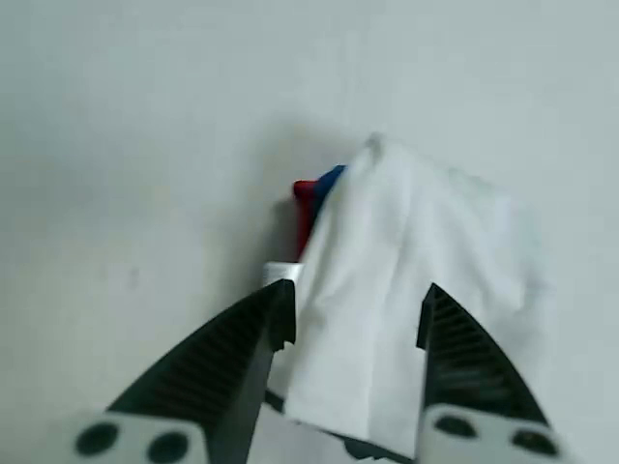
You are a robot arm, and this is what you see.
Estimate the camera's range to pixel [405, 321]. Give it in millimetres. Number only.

217

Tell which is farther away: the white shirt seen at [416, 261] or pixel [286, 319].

white shirt seen at [416, 261]

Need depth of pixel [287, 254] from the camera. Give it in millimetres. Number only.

296

